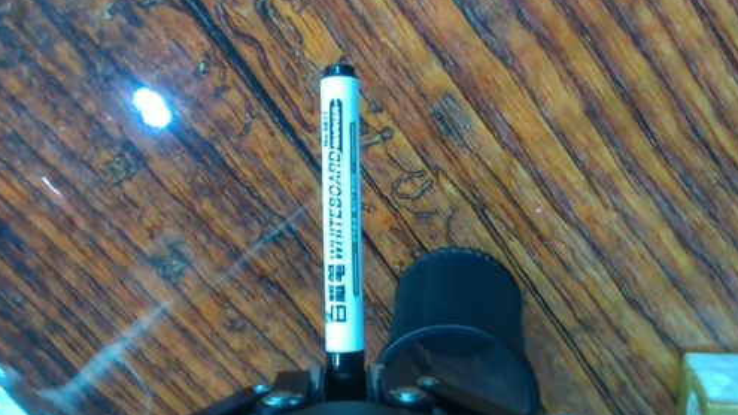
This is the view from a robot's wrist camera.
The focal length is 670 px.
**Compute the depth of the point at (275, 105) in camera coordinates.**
The distance from the camera to the point at (275, 105) comes out to 0.413 metres.

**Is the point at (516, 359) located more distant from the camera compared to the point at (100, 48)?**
no

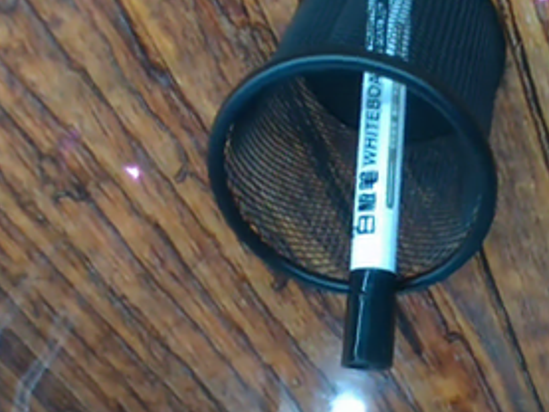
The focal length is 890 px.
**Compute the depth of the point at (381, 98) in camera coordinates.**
The distance from the camera to the point at (381, 98) comes out to 0.268 metres.

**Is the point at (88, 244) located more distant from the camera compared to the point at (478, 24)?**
yes

